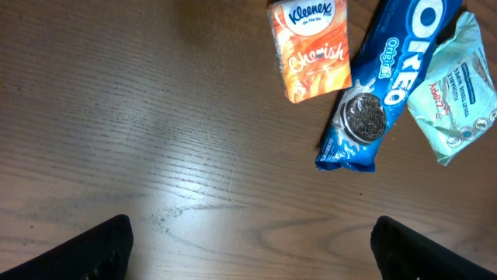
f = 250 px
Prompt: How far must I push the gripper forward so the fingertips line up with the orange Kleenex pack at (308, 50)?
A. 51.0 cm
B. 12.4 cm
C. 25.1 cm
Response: B.

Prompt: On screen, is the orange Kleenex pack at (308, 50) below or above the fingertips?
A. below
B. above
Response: B.

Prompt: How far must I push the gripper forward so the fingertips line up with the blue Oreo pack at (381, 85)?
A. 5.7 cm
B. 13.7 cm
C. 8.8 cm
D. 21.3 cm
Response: B.

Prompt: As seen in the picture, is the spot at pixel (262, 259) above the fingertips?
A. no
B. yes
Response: A.

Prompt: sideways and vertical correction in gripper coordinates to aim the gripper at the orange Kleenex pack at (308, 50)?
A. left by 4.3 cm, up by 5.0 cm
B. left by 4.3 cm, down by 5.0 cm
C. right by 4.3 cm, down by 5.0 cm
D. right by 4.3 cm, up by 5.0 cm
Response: D.

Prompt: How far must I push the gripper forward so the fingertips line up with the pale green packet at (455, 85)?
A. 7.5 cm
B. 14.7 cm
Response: B.

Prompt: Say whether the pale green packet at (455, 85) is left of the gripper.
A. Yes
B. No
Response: B.

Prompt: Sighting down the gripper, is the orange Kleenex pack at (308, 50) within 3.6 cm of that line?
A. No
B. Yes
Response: A.

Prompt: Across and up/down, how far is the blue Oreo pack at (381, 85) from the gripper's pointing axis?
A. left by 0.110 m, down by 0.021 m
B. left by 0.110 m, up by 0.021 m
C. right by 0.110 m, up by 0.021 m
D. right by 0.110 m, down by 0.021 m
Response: C.

